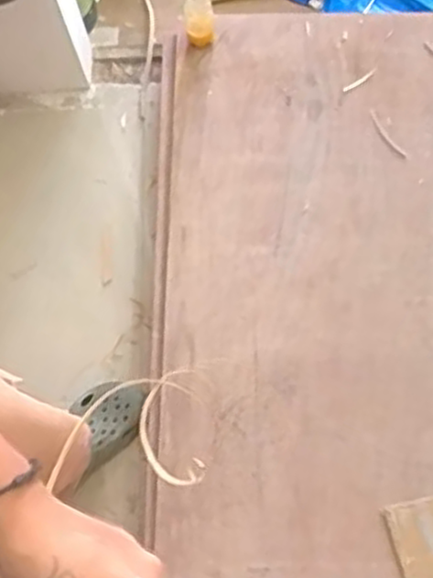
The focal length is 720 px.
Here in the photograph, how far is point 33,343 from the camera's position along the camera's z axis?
52.98 inches

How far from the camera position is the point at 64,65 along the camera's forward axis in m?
1.403

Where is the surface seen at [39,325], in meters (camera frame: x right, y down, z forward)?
(-0.330, 0.067, 1.357)

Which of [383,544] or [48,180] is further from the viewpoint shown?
[48,180]

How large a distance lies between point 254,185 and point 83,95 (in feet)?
1.442

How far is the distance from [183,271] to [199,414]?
9.78 inches

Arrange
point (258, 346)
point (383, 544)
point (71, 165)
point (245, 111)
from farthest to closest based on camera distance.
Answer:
point (71, 165)
point (245, 111)
point (258, 346)
point (383, 544)

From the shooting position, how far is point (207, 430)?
45.36 inches

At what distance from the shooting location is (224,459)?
3.723 ft

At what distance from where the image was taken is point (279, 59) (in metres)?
1.357

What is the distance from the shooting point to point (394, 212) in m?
1.248

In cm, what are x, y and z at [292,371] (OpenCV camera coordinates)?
(12.3, 13.2, 117.3)

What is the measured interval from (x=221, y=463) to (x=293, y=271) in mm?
332

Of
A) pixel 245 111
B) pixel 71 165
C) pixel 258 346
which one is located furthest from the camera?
pixel 71 165

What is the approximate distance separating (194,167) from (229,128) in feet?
0.317

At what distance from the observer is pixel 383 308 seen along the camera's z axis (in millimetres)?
1186

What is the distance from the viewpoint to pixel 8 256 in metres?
1.397

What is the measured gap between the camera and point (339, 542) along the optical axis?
42.62 inches

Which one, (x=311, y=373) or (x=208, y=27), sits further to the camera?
(x=208, y=27)

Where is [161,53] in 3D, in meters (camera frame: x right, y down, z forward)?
(-0.113, -0.483, 1.468)

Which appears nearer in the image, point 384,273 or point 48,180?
point 384,273

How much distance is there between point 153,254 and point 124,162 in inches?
9.59

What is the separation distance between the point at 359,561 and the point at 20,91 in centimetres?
106.6
